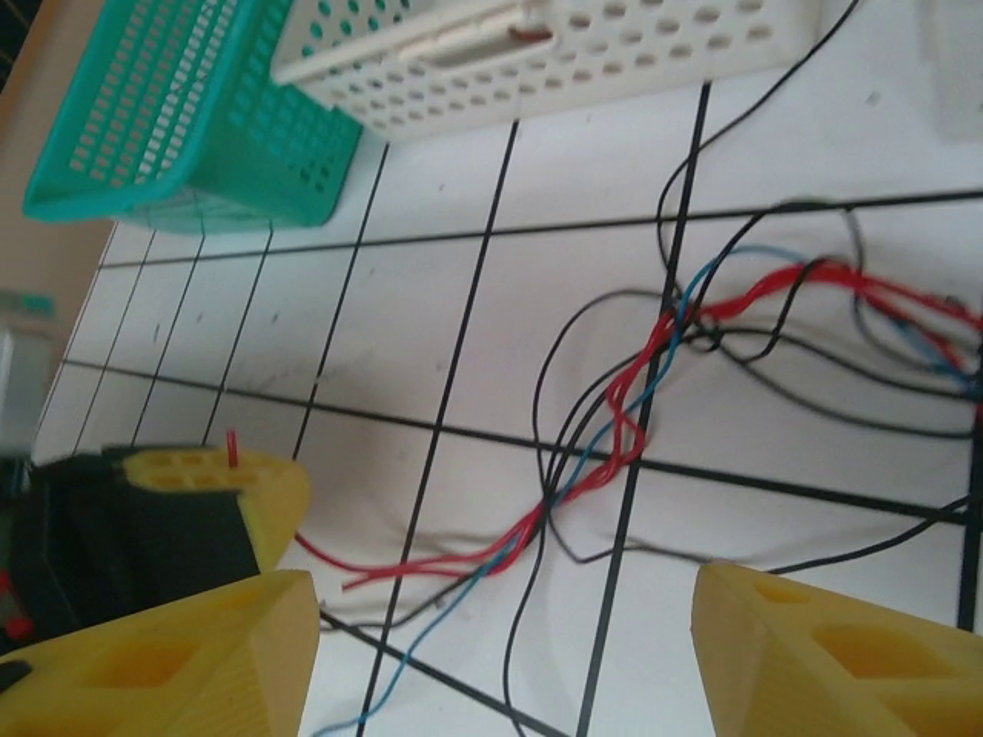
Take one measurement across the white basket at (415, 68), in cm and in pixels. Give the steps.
Real size ≈ 22.3 cm
Edge pixels: (274, 70), (747, 70)
Size in the image = 747 − 274 = 473 px
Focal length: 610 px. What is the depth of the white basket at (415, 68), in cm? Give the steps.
Distance = focal length × real size / size in the image = 610 × 22.3 / 473 = 28.8 cm
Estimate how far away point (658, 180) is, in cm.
25.5
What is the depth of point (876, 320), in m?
0.192
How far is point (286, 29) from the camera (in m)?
0.315
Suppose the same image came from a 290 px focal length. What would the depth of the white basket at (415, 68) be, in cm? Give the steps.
Distance = focal length × real size / size in the image = 290 × 22.3 / 473 = 13.7 cm
